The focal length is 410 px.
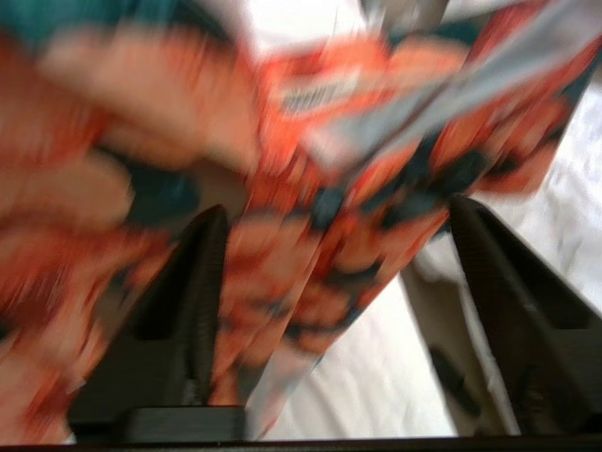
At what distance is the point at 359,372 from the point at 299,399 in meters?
0.130

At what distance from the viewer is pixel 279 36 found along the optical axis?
0.932m

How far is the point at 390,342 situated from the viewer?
0.783 m

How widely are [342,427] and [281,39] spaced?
809 mm

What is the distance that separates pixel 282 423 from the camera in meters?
0.610

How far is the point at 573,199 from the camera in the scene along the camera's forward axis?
109.9cm

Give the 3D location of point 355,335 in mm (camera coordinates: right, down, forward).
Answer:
(101, 203, 751)

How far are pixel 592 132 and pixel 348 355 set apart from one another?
50.73 inches

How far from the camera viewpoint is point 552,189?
113.3 cm

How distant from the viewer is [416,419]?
71.2 centimetres

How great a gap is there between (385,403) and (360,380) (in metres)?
0.059

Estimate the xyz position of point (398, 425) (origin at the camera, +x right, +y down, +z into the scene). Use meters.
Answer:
(0.167, 0.342, 0.690)

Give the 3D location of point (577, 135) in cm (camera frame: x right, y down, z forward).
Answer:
(93.9, -30.7, 136.9)

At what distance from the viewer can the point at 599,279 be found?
97.1cm

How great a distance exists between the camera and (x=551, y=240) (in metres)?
1.071

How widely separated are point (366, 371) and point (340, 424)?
0.108m

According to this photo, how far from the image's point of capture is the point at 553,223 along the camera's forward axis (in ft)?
3.569

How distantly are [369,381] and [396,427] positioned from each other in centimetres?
8.6
